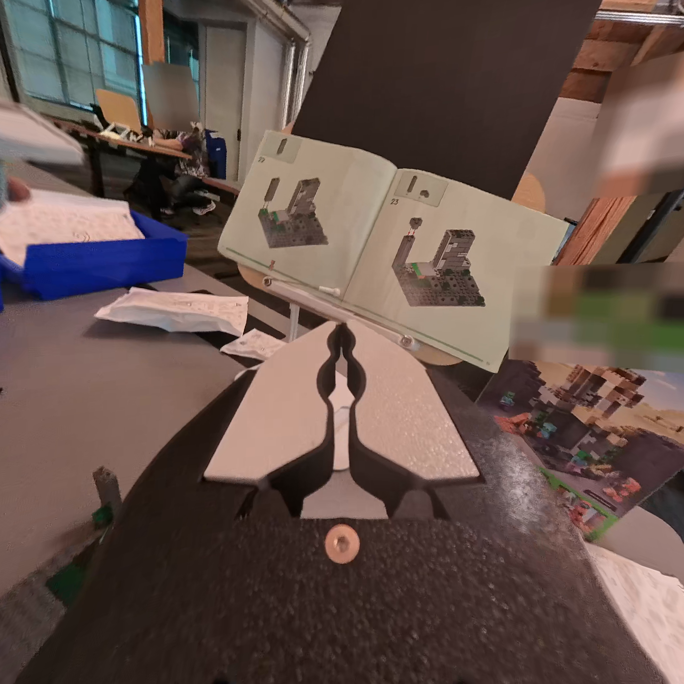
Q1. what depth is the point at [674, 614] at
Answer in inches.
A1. That's 12 inches.

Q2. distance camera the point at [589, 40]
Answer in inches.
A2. The camera is 154 inches from the point at [589, 40].

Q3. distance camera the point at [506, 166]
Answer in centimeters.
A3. Maybe 31 centimeters.

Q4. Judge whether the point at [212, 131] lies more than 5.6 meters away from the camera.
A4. No.

